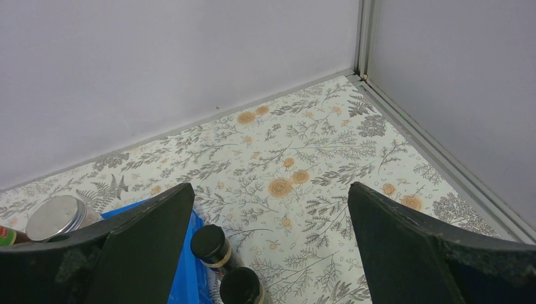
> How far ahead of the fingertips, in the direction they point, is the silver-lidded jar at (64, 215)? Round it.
That'd be 6 cm.
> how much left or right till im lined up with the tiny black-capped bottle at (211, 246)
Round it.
Something like 7 cm left.
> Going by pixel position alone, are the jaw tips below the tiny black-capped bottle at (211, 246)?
No.
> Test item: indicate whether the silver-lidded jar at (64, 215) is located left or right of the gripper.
Hmm, left.
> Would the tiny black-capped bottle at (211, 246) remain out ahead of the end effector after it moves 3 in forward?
no
